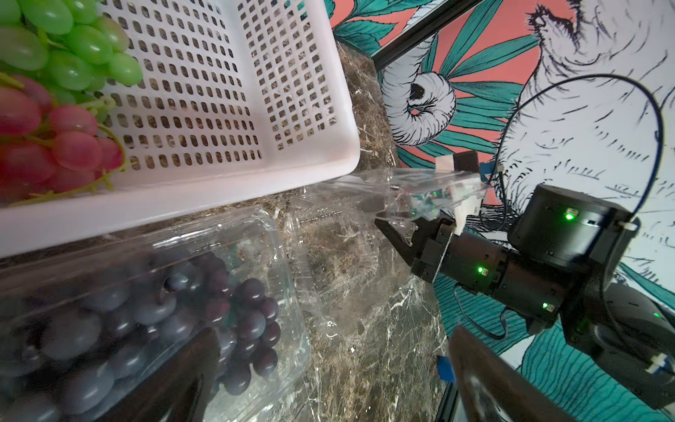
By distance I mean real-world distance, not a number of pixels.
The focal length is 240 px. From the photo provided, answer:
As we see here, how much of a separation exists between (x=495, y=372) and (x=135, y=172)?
0.790ft

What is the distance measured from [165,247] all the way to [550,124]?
0.63 m

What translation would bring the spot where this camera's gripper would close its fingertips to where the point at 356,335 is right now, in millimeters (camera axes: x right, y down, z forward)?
(35, 123, 241)

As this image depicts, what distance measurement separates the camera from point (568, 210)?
194 millimetres

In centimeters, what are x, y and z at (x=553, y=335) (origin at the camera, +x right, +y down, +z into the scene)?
(47.3, 26.1, 50.3)

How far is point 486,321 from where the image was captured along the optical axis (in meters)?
0.58

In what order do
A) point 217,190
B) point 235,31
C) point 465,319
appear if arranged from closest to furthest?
1. point 217,190
2. point 235,31
3. point 465,319

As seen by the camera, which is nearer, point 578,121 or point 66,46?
point 66,46

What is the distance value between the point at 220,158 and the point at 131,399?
208mm

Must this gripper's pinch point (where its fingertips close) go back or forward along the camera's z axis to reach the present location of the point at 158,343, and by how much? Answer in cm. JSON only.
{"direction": "forward", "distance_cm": 2.9}

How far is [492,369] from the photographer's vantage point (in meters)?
0.07

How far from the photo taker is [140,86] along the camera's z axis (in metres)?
0.20

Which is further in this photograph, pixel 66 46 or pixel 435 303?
pixel 435 303

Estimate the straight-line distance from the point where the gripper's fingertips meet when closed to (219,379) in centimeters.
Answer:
10.1

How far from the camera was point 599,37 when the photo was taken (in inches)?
15.79

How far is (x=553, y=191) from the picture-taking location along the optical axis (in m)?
0.20

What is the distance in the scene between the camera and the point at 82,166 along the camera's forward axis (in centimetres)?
12.0

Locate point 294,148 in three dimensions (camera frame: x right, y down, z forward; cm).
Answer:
(-4.2, -5.9, 26.6)

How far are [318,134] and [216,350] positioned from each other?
20.1 centimetres

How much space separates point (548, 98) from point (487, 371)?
22.79 inches

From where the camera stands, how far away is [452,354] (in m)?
0.09

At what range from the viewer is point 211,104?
0.24 meters

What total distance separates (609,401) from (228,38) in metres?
0.88

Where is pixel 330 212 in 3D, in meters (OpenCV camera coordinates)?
(-0.002, 0.011, 0.348)

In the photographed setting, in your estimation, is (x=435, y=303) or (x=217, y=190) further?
(x=435, y=303)

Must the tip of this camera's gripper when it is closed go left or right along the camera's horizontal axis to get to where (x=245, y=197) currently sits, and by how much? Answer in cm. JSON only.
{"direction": "left", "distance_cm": 5.0}

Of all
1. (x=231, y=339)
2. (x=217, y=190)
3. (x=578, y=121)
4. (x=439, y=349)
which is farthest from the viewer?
(x=439, y=349)
